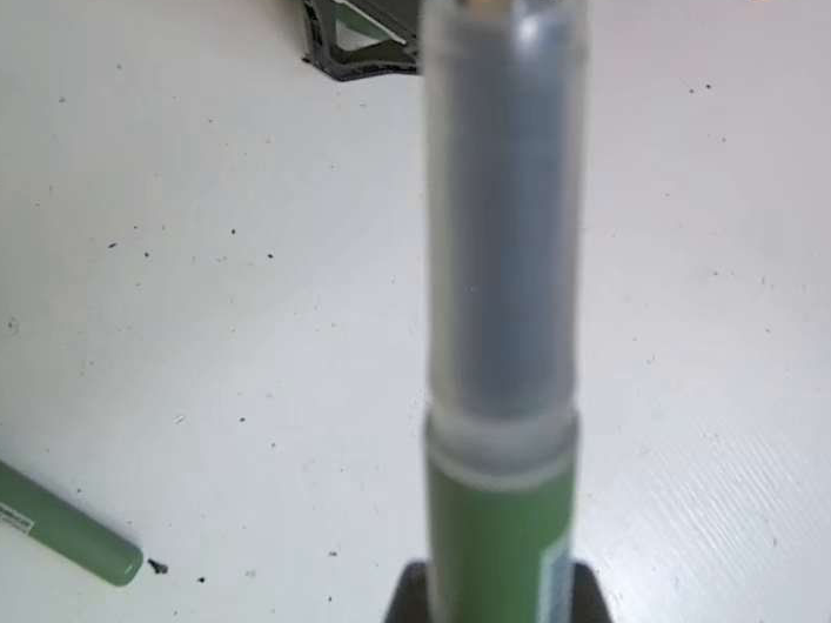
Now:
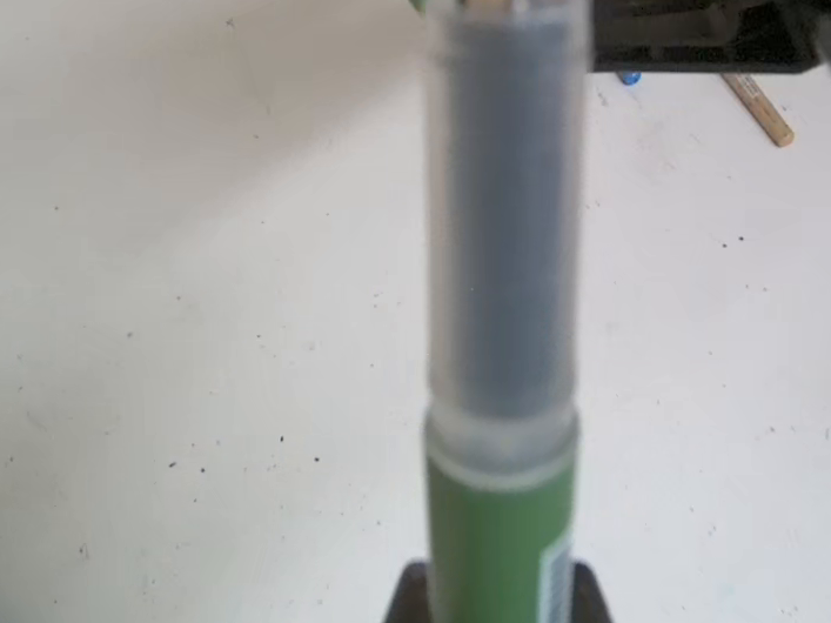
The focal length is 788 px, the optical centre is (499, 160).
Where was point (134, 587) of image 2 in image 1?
[71, 366]
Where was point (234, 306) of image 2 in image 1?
[183, 84]
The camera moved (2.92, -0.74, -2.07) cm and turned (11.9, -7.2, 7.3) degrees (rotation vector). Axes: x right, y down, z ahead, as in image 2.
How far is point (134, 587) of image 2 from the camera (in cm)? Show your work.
Match in image 1: (71, 366)
Lens distortion: small, but non-square pixels can throw off triangulation
Depth by eye ≈ 25.1 cm
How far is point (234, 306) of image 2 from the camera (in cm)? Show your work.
Match in image 1: (183, 84)
Lens distortion: small, but non-square pixels can throw off triangulation
Depth by eye ≈ 30.9 cm
